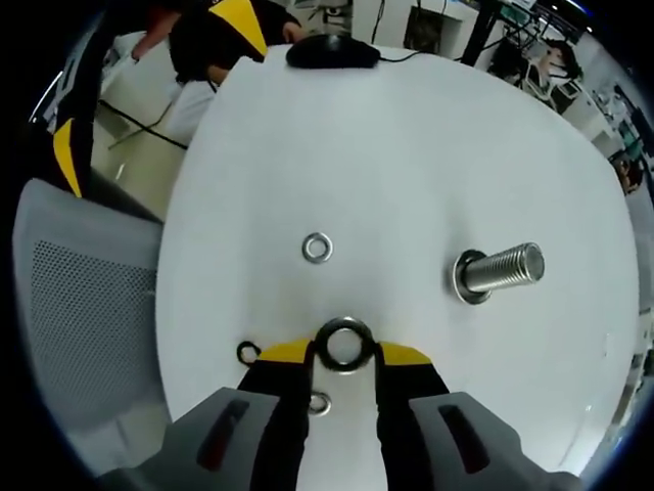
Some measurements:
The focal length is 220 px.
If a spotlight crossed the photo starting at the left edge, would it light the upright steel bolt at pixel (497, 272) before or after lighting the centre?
after
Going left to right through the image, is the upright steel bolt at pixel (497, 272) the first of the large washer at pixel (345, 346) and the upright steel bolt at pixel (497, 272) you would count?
no
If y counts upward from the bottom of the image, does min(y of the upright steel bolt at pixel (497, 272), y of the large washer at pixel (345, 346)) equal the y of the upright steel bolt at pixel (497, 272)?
no
